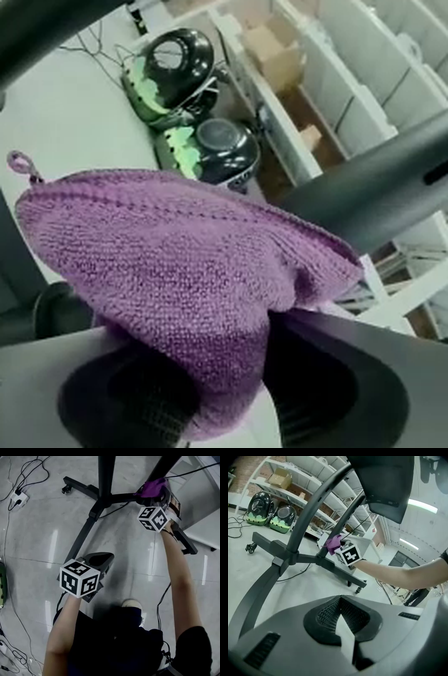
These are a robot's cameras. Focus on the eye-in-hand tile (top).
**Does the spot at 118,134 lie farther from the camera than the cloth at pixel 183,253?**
Yes

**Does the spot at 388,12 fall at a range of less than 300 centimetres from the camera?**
Yes

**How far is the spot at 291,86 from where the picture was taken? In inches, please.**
51.9 inches

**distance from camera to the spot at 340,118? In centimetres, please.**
141.1 centimetres

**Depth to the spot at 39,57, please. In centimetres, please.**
12.3 centimetres

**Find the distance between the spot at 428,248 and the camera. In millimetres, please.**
1139 millimetres

